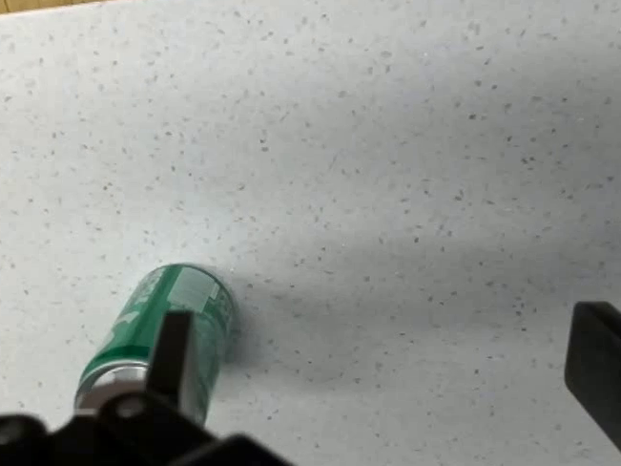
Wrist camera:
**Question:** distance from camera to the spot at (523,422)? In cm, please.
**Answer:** 39.4 cm

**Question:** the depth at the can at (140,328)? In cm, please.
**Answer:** 30.1 cm

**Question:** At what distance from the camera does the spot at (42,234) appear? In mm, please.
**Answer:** 368 mm

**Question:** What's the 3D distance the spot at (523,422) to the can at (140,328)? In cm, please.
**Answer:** 22.2 cm

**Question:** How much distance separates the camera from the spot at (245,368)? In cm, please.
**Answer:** 39.1 cm

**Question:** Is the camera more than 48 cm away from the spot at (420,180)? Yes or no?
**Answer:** no

